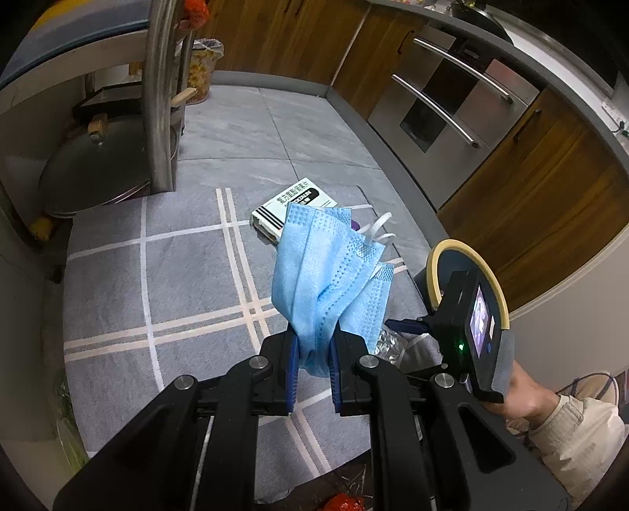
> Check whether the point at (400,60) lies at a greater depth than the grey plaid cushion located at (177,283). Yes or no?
Yes.
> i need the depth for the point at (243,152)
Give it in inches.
30 in.
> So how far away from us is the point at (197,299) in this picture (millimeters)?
249 mm.
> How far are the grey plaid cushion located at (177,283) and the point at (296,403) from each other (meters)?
0.19 m.
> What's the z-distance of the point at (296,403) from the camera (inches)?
9 in.
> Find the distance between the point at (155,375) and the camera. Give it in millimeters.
187 mm.
